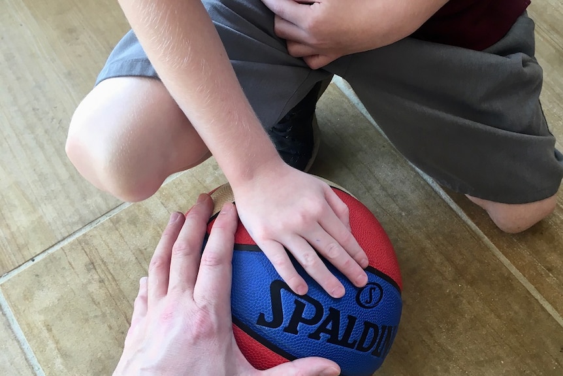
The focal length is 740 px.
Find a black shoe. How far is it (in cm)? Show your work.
Position in the image: (298, 133)
Edges: (290, 165), (317, 83)
Apparent span = √((317 − 290)² + (165 − 83)²) = 86 px
Actual span ≈ 10.0 cm
Depth = focal length × actual span ÷ apparent span = 740 × 10.0 ÷ 86 = 86.0 cm
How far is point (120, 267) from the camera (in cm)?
84.8
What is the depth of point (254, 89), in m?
0.712
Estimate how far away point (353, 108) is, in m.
0.946
